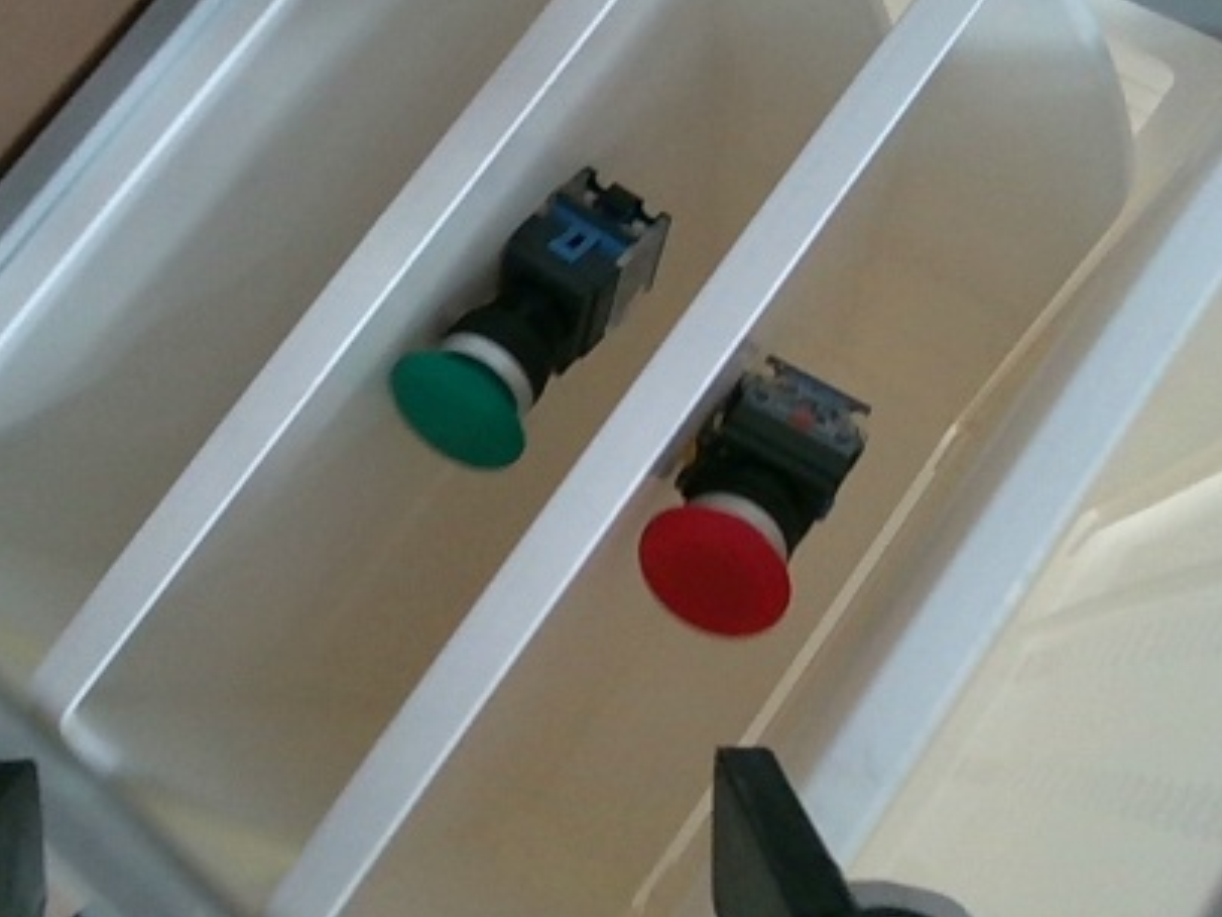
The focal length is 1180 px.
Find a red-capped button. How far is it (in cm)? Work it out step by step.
Position in the image: (721, 576)
Endpoints: (659, 514), (770, 625)
Apparent span = sqrt((770 - 659)^2 + (625 - 514)^2) = 157 px
True span ≈ 3.8 cm
Depth = focal length * true span / apparent span = 1180 * 3.8 / 157 = 28.6 cm
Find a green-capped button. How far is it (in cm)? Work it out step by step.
Position in the image: (458, 404)
Endpoints: (408, 354), (513, 459)
Apparent span = sqrt((513 - 408)^2 + (459 - 354)^2) = 148 px
True span ≈ 3.7 cm
Depth = focal length * true span / apparent span = 1180 * 3.7 / 148 = 29.5 cm
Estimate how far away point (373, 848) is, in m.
0.211
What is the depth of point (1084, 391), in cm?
21.9
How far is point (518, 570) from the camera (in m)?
0.223
